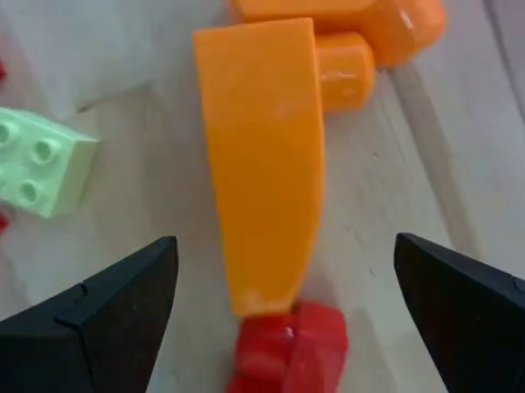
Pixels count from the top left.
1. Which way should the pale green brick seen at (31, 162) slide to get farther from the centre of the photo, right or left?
Left
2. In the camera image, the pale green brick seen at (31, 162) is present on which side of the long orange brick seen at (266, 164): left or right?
Left
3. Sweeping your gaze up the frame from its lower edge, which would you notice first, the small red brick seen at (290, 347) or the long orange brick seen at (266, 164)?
The small red brick
